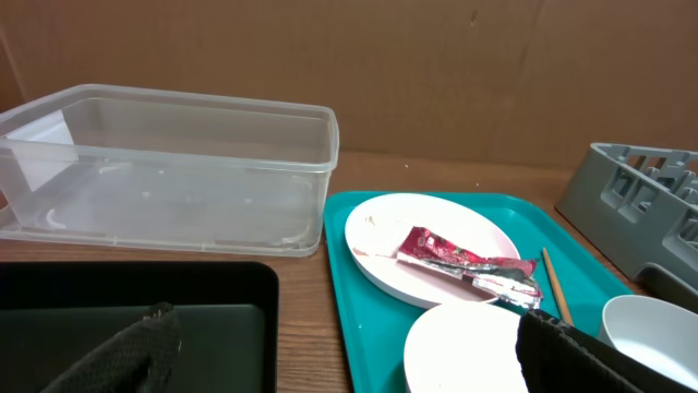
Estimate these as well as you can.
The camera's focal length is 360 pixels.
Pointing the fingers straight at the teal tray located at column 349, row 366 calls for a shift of 0.00 m right and 0.14 m down.
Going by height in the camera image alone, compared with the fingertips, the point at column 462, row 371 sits lower.
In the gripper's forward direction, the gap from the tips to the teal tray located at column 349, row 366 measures 0.10 m.
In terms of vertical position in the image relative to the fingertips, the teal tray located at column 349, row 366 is further down.
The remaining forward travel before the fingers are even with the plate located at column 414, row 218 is 0.31 m.
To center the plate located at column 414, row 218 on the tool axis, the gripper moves 0.08 m right and 0.14 m down.
